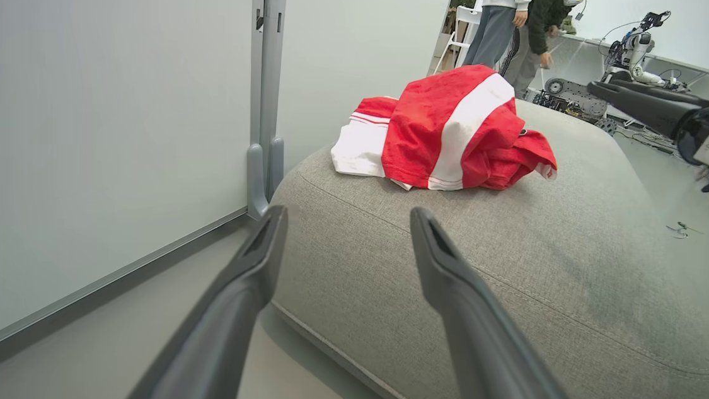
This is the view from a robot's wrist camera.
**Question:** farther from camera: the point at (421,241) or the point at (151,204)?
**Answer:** the point at (151,204)

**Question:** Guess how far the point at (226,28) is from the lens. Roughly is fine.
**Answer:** 50cm

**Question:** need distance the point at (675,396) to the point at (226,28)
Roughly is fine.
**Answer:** 72cm

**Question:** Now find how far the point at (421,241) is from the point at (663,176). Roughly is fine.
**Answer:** 299cm

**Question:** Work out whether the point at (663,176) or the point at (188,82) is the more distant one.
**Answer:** the point at (663,176)

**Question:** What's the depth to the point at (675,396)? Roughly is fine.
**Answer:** 26cm

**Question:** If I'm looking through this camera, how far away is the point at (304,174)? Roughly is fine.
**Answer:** 43cm

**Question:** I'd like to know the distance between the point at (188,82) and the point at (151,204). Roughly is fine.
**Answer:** 22cm

